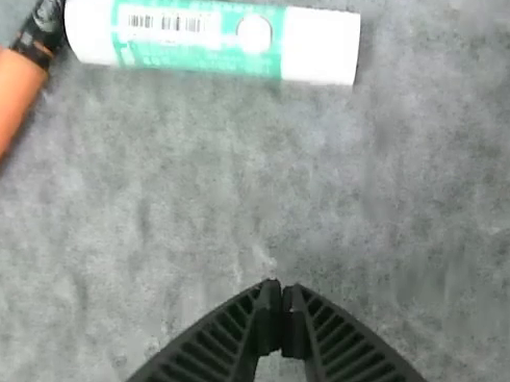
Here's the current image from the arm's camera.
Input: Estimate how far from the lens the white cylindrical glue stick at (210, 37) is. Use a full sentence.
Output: In camera coordinates, the white cylindrical glue stick at (210, 37) has a depth of 12.6 cm.
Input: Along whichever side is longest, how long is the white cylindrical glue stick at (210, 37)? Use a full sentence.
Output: The estimate for the length of the white cylindrical glue stick at (210, 37) is 7.9 cm.
